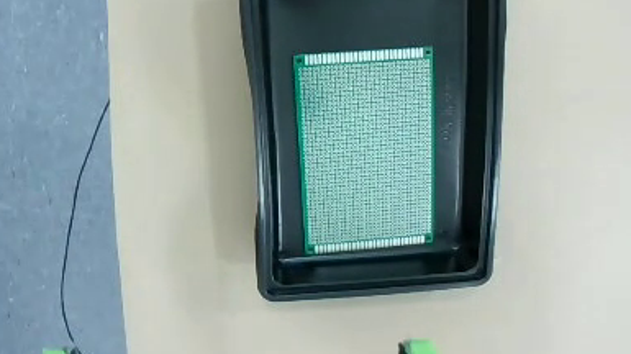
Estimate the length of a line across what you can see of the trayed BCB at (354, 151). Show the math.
Actual size ≈ 7.8 cm
Opposite edges: (300, 155), (433, 147)
Size in pixels = √((433 - 300)² + (155 - 147)²) = 133 px
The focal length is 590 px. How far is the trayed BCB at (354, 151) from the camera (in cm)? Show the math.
Distance from the camera = focal length · actual size / size in pixels = 590 · 7.8 / 133 = 34.6 cm
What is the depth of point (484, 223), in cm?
31.7
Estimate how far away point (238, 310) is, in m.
0.366
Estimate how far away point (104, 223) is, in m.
1.299
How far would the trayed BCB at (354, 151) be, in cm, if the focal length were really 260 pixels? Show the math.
Distance from the camera = focal length · actual size / size in pixels = 260 · 7.8 / 133 = 15.2 cm
